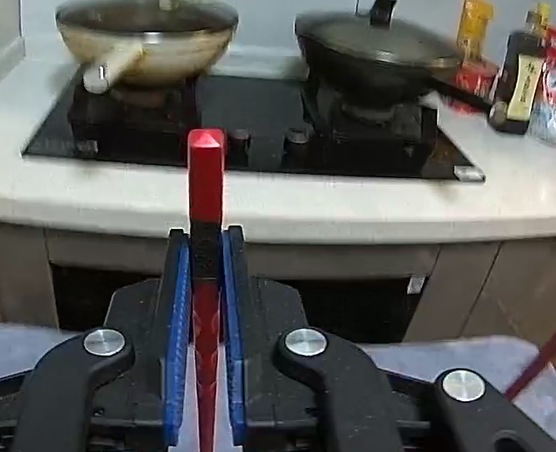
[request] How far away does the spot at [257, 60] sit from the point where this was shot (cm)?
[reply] Looks like 112.8 centimetres.
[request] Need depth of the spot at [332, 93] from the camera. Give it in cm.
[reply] 100.9 centimetres from the camera.
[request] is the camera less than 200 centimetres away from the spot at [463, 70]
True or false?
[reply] true
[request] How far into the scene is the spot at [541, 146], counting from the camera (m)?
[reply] 1.018 metres, roughly.
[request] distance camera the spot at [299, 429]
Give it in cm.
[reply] Close to 7.6 centimetres.
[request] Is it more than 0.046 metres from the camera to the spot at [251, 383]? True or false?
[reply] true
